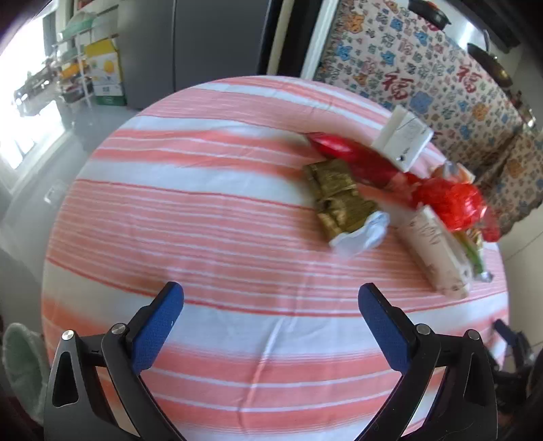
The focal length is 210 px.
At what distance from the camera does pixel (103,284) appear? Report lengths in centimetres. Somewhere near 9.5 centimetres.
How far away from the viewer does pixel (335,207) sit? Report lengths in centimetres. Pixel (335,207) sits about 13.7 centimetres away.
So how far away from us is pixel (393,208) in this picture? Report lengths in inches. It's 7.0 inches away.
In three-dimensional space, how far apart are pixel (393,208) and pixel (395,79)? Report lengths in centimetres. They're about 66.7 centimetres apart.
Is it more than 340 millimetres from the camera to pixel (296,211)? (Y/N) N
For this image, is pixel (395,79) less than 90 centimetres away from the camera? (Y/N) Y
